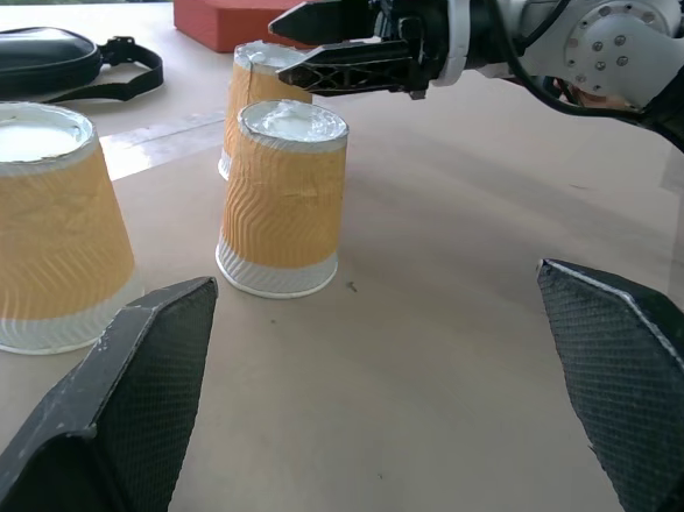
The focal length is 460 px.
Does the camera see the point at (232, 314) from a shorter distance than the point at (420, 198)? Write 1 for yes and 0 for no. 1
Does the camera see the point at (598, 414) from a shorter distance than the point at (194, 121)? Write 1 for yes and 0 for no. 1
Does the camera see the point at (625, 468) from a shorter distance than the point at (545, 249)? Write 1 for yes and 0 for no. 1
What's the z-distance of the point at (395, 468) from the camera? 17.4 cm.
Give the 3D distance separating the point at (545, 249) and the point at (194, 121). 30.6 cm.
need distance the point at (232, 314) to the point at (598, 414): 17.6 cm.
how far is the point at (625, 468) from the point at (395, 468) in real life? 11.6 cm.
